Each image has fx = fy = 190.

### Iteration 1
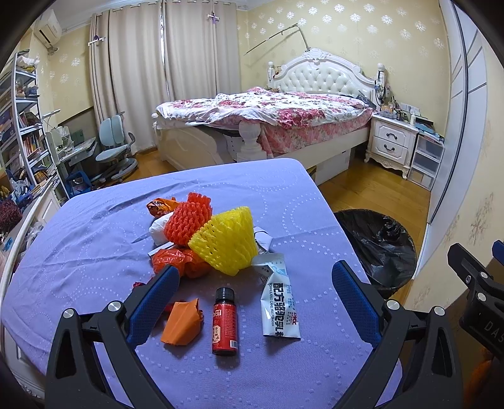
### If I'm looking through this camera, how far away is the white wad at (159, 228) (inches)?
~9.9 inches.


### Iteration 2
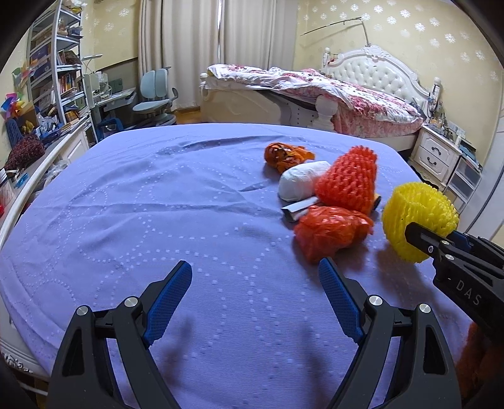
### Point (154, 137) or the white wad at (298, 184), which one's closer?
The white wad at (298, 184).

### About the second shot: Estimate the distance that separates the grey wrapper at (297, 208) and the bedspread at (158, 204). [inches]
~6.1 inches.

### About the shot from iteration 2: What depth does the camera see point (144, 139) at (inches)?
~13.9 inches.

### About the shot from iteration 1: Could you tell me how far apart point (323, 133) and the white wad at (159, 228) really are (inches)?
~47.1 inches.

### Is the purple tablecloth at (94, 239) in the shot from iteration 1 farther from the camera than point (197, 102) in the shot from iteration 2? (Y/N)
N.

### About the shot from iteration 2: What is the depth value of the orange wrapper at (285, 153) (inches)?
~9.2 inches.

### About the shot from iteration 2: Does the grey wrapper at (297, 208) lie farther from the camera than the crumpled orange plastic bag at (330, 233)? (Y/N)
Y.

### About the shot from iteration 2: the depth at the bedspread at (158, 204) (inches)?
~8.1 inches.

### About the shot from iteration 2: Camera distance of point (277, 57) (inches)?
~96.6 inches.

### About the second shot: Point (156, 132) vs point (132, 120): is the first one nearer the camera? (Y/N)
Y.

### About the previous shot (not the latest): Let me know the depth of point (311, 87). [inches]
~87.5 inches.

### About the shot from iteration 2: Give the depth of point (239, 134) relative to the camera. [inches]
~13.8 inches.

